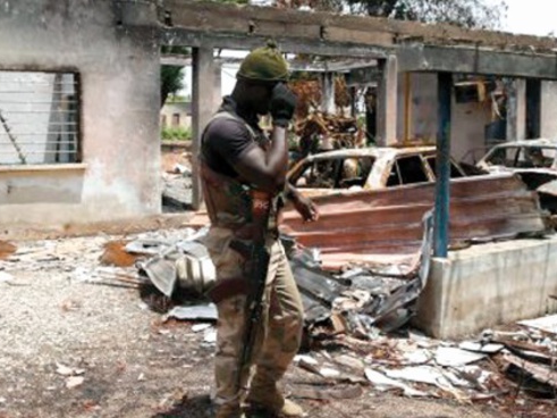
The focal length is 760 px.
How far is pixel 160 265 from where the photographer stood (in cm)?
693

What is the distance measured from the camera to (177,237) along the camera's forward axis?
934cm

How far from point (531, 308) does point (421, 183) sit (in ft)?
8.12

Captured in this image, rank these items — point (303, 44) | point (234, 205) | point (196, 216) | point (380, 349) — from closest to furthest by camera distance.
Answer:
point (234, 205) < point (380, 349) < point (196, 216) < point (303, 44)

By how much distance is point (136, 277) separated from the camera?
746cm

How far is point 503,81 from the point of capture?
17693mm

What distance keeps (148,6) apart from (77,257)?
403cm

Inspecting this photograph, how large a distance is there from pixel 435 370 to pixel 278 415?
4.68 ft

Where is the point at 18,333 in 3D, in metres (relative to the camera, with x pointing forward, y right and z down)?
(5.89, -2.03, 0.97)

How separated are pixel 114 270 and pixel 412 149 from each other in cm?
364

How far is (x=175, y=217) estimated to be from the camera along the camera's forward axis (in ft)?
37.3

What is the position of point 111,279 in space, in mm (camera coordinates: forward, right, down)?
(7487, -1651, 702)

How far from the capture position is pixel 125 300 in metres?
6.86

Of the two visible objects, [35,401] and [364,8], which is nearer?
[35,401]

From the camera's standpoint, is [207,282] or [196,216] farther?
[196,216]

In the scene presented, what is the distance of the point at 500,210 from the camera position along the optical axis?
319 inches

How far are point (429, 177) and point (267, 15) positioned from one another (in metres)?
4.85

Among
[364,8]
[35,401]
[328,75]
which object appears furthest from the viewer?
[364,8]

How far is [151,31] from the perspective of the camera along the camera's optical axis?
10.9m

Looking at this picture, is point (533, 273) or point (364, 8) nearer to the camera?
point (533, 273)

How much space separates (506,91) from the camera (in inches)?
686

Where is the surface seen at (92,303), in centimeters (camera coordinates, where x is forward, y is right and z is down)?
(677, -167, 85)

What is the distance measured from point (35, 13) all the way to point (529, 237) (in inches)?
276
